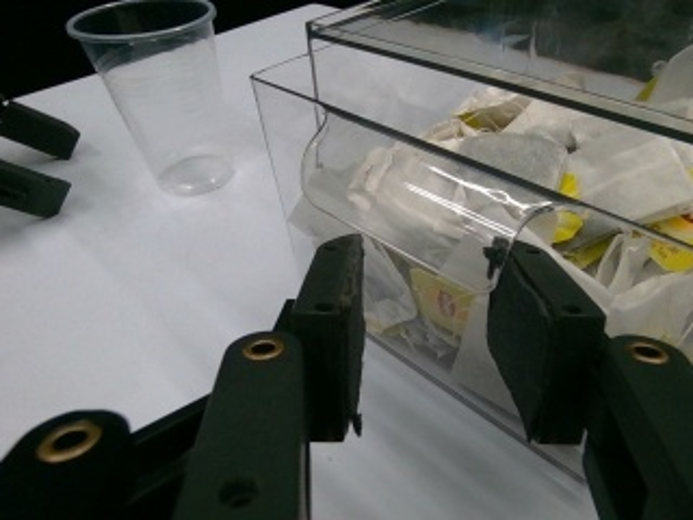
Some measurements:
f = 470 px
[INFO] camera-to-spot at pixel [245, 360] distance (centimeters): 6.9
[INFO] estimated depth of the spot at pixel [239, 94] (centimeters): 39.8
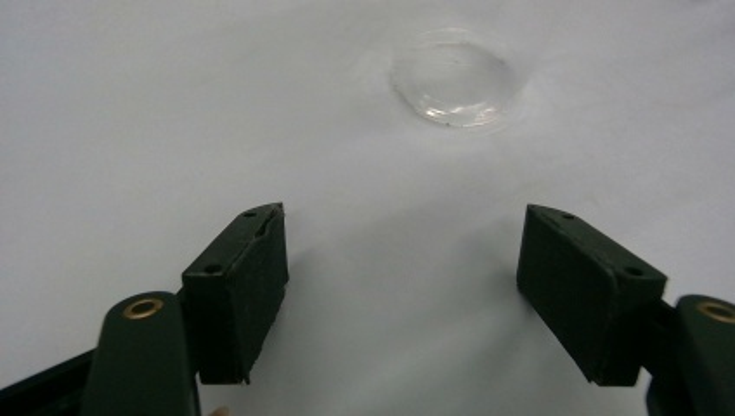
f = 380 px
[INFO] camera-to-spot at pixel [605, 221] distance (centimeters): 11.8
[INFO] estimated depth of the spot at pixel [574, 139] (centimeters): 13.5
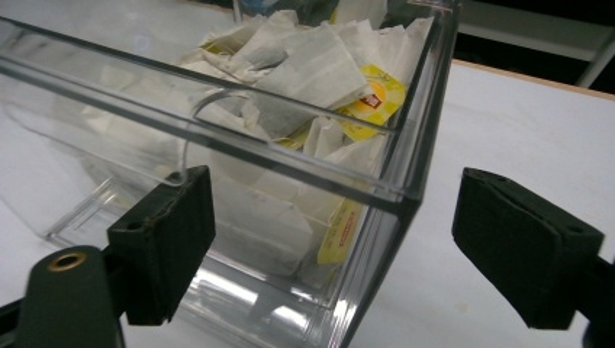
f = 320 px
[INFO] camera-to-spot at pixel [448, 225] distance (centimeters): 17.9
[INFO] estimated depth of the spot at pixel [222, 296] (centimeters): 14.4
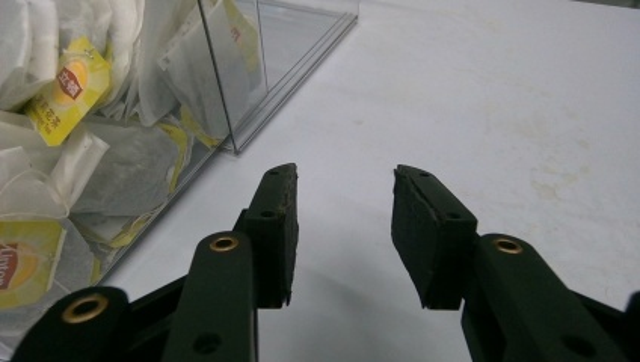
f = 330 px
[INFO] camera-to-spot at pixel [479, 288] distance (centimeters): 7.0
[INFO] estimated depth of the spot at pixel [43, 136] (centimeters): 10.5
